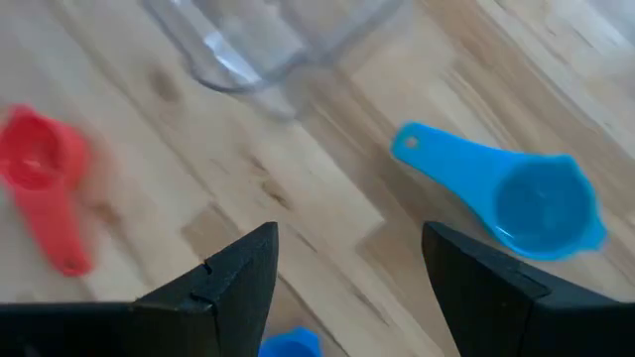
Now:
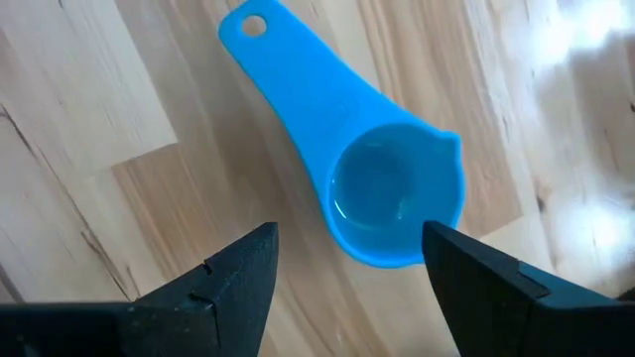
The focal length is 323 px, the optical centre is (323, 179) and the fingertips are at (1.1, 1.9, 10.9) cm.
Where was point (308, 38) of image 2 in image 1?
[446, 138]
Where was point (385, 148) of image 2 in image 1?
[522, 181]
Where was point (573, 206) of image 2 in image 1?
out of view
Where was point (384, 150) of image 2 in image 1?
[522, 182]
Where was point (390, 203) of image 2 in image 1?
[539, 216]
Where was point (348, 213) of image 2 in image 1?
[510, 231]
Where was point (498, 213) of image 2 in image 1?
out of view
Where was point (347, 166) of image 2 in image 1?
[500, 200]
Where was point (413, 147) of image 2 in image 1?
[540, 174]
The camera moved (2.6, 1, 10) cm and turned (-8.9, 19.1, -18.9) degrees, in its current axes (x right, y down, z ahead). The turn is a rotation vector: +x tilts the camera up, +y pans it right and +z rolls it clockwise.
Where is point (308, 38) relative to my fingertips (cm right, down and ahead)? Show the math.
In image 1: (446, 138)
Lens distortion: small
Corrected for the turn = (446, 138) rotated by (8.9, -19.1, 18.9) degrees = (350, 114)
Shift in y = 114 - 38 = 76 px
Pixels from centre = 114 - 179 = -65 px
Depth = (focal length * move down - pixels from centre * move ahead) / shift = (323 * 1 - (-65) * 10) / 76 = (323 - (-650)) / 76 = 973 / 76 = 12.8 cm
Right of the camera = (x - centre x) * depth / focal length = (308 - 323) * 12.8 / 323 = -0.6 cm
Down from the camera = (y - centre y) * depth / focal length = (38 - 179) * 12.8 / 323 = -5.6 cm
From the fingertips = (right, down, depth) - fingertips = (-0.6, -5.6, 12.8) - (1.1, 1.9, 10.9) = (-1.7, -7.5, 1.9) cm
Between the fingers? no
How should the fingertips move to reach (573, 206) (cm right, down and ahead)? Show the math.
In image 1: out of view, so can't triangulate
Depth ≈ 20.6 cm
Right of the camera ≈ 16.2 cm
Down from the camera ≈ 1.8 cm
From the fingertips = (right, down, depth) - fingertips = (16.2, 1.8, 20.6) - (1.1, 1.9, 10.9) = (15.1, -0.1, 9.7) cm
Between the fingers? no
